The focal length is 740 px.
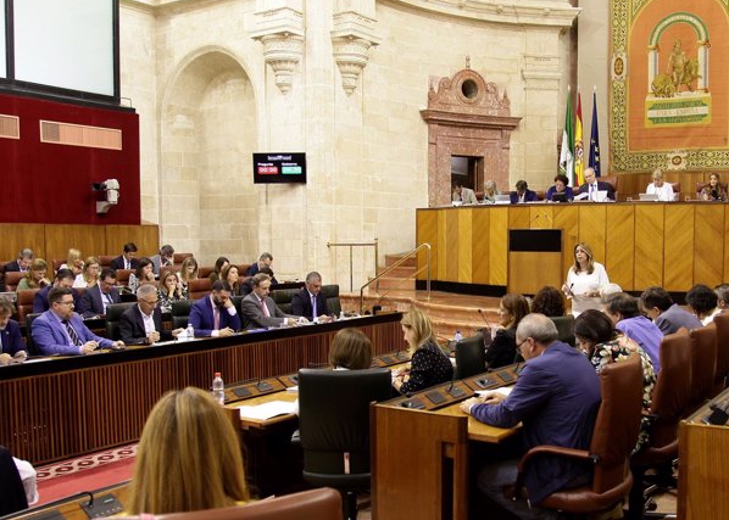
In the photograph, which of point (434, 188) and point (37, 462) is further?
point (434, 188)

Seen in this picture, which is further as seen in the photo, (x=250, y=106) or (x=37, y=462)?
(x=250, y=106)

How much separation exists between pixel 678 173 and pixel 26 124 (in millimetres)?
11248

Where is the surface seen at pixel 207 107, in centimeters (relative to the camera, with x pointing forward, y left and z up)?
(1442, 305, 297)

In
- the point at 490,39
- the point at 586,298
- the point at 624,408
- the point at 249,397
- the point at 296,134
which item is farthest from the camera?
the point at 490,39

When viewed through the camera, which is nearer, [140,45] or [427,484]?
[427,484]

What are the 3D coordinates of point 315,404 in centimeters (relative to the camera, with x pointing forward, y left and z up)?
(346, 23, -68)

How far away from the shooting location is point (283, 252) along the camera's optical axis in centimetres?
1227

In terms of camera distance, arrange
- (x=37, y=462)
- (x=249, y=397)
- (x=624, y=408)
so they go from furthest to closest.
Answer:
1. (x=37, y=462)
2. (x=249, y=397)
3. (x=624, y=408)

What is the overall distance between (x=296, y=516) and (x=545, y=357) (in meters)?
2.05

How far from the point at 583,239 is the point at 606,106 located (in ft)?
19.5

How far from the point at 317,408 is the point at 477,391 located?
0.93m

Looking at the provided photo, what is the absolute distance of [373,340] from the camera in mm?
7940

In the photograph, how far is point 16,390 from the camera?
4830 millimetres

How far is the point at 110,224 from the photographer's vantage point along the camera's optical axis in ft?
41.9

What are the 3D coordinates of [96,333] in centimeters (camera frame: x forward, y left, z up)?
(701, 255, -70)

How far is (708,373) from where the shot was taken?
429 cm

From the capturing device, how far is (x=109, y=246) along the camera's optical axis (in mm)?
12666

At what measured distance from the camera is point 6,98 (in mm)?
11256

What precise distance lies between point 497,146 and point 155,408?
537 inches

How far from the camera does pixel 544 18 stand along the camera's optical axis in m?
14.5

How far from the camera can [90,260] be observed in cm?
878

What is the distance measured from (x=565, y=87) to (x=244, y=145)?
6.55 metres
